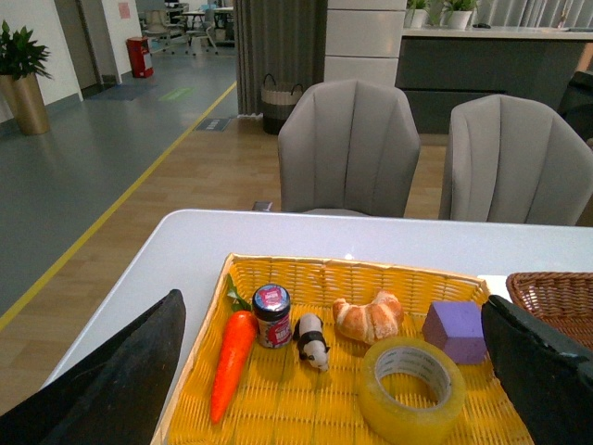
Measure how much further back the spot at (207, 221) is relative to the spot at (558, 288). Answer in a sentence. Relative to the camera, the spot at (207, 221) is deeper than the spot at (558, 288) by 283 mm.
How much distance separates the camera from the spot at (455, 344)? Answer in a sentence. From the lens, the spot at (455, 344) is about 448 mm away.
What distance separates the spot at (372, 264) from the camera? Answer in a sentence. Measured from the camera, the spot at (372, 264) is 550 mm away.
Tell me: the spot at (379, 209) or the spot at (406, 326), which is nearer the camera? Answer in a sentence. Between the spot at (406, 326) and the spot at (379, 209), the nearer to the camera turns out to be the spot at (406, 326).
